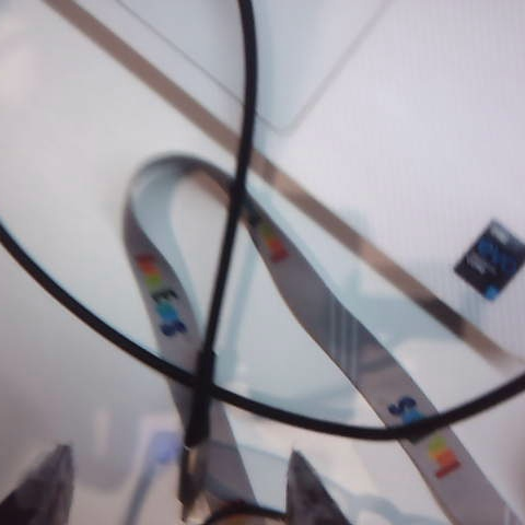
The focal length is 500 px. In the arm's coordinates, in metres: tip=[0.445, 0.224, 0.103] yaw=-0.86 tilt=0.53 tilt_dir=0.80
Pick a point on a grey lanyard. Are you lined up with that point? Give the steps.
Grey lanyard: pixel (350, 361)
Going straight down, the gripper lands at: (206, 383)
Offset right in the picture ≈ 0.043 m
Offset up in the picture ≈ 0.007 m
Picture right, in the arm's axes = (cos(yaw), sin(yaw)) = (cos(-0.86), sin(-0.86)) = (0.652, -0.758)
Picture up, in the arm's axes = (-sin(yaw), cos(yaw)) = (0.758, 0.652)
Move = offset right * picture right + offset up * picture up = 0.043 * (0.652, -0.758) + 0.007 * (0.758, 0.652) = (0.033, -0.028) m
Goal = tip + move = (0.445, 0.224) + (0.033, -0.028) = (0.478, 0.196) m
Length of the move = sqrt(0.033^2 + (-0.028)^2) = 0.043 m
Lined up (within 0.02 m)? 0.043 >= 0.02, so no
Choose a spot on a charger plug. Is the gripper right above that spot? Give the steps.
Charger plug: pixel (191, 420)
Going straight down, the gripper lands at: (206, 383)
Offset right in the picture ≈ -0.004 m
Offset up in the picture ≈ -0.011 m
Picture right, in the arm's axes = (cos(yaw), sin(yaw)) = (cos(-0.86), sin(-0.86)) = (0.652, -0.758)
Picture up, in the arm's axes = (-sin(yaw), cos(yaw)) = (0.758, 0.652)
Move = offset right * picture right + offset up * picture up = -0.004 * (0.652, -0.758) + (-0.011) * (0.758, 0.652) = (-0.011, -0.004) m
Goal = tip + move = (0.445, 0.224) + (-0.011, -0.004) = (0.434, 0.220) m
Length of the move = sqrt((-0.011)^2 + (-0.004)^2) = 0.012 m
Lined up (within 0.02 m)? 0.012 < 0.02, so yes
